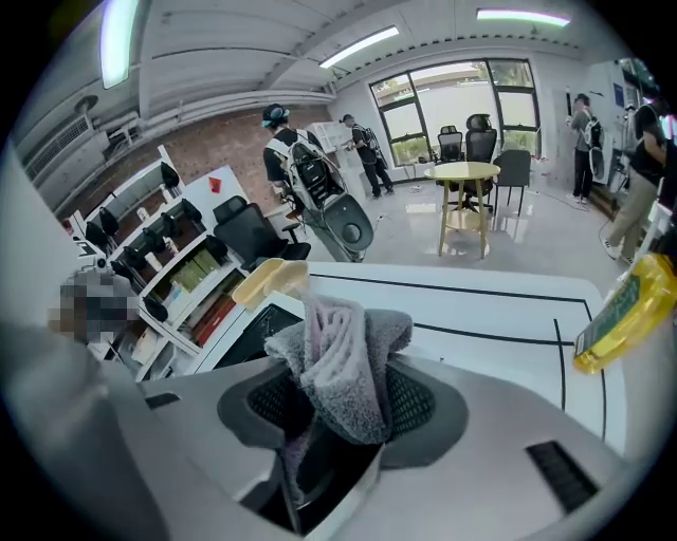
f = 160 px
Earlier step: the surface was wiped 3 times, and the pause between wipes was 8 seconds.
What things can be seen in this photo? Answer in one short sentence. There is a cloth, a yellow bottle, a white table with black lines, a round table, chairs, shelves and several people.
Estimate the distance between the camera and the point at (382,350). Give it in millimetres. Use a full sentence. Looking through the camera, the point at (382,350) is about 77 mm away.
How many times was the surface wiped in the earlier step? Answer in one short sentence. The surface was wiped 3 times.
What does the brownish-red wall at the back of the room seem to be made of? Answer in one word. Brick
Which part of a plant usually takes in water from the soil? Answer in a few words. The roots
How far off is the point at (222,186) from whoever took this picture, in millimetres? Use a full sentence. In this image, the depth of the point at (222,186) is roughly 1374 mm.
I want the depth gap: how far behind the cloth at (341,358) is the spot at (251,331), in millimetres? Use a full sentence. Along the optical axis, the spot at (251,331) is offset behind the cloth at (341,358) by 136 mm.
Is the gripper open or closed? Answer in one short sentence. The gripper is closed on the cloth it is holding.
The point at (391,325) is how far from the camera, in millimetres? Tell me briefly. The depth of the point at (391,325) is 90 mm.
